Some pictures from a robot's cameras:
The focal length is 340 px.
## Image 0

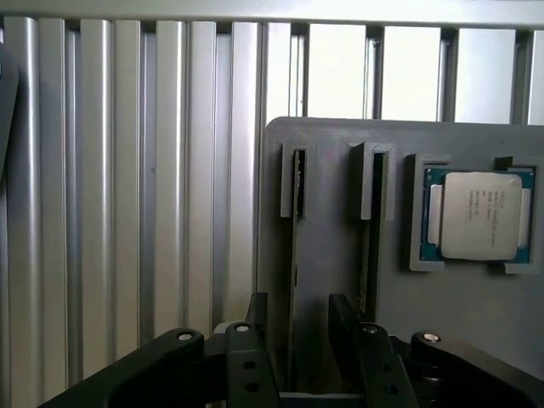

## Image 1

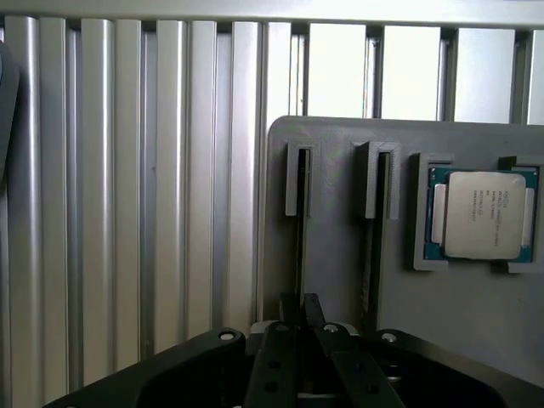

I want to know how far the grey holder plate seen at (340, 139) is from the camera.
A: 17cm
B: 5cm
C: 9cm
A
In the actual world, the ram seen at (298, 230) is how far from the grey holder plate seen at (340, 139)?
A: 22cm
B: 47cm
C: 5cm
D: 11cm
C
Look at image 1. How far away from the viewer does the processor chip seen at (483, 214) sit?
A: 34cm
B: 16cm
B
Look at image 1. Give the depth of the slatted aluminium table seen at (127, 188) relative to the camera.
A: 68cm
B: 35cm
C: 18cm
C
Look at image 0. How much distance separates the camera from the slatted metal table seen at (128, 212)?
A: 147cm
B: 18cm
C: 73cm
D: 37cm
B
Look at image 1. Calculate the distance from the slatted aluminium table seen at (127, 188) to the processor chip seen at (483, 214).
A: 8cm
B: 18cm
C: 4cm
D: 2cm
B
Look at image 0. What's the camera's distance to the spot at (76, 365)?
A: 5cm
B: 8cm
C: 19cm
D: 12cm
C
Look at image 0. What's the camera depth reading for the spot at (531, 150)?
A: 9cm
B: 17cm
B
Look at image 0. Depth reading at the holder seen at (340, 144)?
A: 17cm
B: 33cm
A
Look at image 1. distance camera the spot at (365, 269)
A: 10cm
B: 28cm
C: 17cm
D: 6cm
C
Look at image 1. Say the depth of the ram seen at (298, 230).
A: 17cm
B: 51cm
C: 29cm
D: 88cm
A
